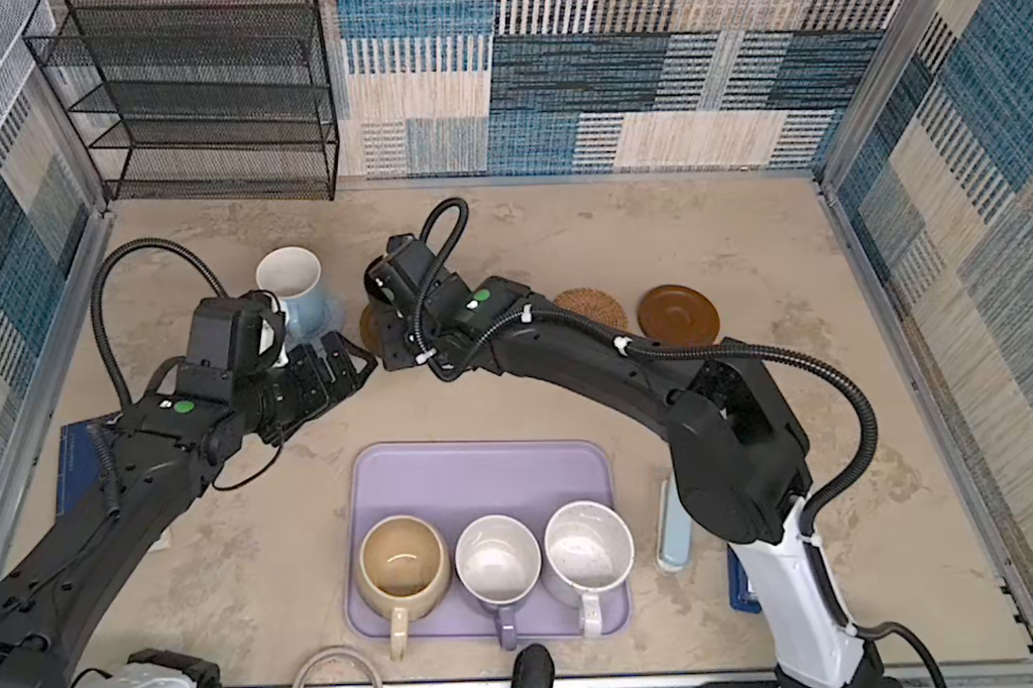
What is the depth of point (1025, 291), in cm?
86.6
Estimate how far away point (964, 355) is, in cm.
96.5
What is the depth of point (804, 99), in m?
1.157
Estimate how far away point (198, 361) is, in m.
0.649
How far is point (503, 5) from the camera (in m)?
1.032
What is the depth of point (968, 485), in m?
0.956
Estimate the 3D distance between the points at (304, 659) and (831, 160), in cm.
105.1
